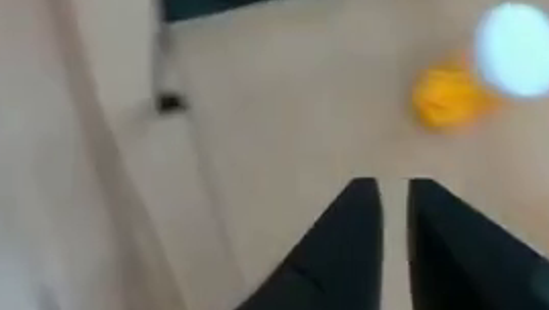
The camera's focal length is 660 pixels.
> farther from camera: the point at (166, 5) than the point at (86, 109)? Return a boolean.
False
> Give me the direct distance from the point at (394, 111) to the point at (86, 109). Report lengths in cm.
19.1 cm.
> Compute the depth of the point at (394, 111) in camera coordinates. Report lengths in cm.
22.5 cm.
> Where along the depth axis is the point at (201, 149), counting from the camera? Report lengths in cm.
21.4 cm.
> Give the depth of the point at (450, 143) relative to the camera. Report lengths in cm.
22.7 cm.
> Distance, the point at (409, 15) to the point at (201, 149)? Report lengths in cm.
8.7 cm.
